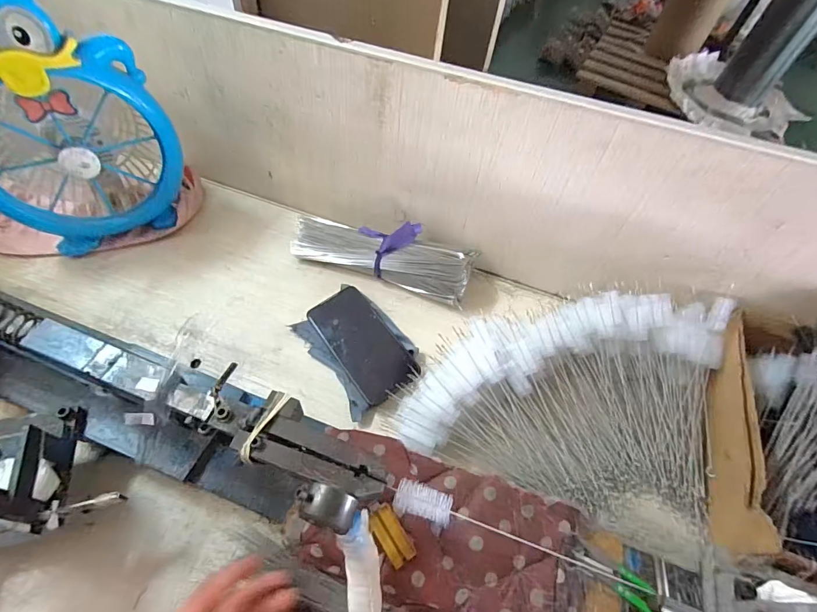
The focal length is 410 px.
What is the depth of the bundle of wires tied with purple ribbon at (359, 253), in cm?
58.7
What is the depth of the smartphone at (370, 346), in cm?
52.3
